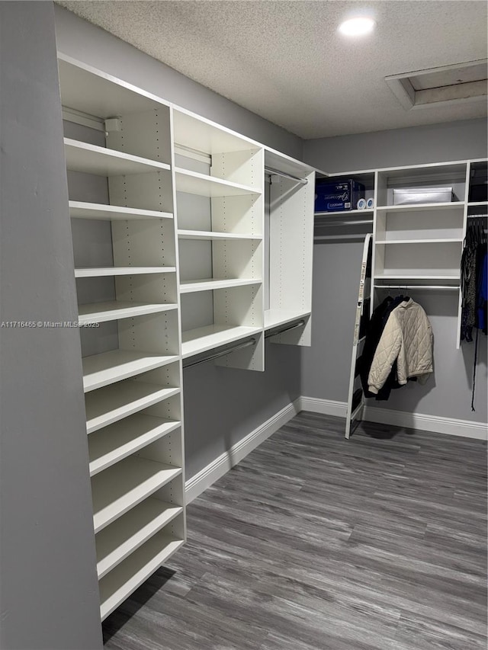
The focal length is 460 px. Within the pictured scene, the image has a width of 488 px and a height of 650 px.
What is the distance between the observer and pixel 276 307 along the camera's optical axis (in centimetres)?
381

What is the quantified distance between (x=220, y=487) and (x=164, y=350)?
1.41 metres

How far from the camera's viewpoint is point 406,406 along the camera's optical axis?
4.13 m

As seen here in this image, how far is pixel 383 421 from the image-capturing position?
421cm

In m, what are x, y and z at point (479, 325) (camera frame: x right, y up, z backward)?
(1.80, -0.01, -3.49)

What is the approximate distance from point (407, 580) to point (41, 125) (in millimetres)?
2458

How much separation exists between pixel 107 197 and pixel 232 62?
999 mm

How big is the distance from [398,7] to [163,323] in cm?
165

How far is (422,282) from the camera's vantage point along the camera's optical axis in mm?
3932

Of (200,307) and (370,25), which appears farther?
(200,307)

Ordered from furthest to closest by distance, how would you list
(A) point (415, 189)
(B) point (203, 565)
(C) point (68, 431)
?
(A) point (415, 189) → (B) point (203, 565) → (C) point (68, 431)

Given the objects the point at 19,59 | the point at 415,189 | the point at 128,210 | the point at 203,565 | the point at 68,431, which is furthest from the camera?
the point at 415,189

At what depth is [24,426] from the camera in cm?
126

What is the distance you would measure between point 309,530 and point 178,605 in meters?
0.88

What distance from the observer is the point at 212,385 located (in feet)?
10.2

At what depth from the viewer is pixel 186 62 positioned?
2430 mm

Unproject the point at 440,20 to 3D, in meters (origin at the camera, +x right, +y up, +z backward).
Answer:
(0.85, 1.32, -2.00)

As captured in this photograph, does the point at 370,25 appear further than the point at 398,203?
No

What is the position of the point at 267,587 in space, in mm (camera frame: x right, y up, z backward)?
(111, -1255, -2188)

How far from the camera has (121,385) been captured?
2176 mm

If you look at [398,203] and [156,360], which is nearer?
[156,360]

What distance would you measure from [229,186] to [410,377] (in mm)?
2279

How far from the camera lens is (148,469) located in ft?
7.07
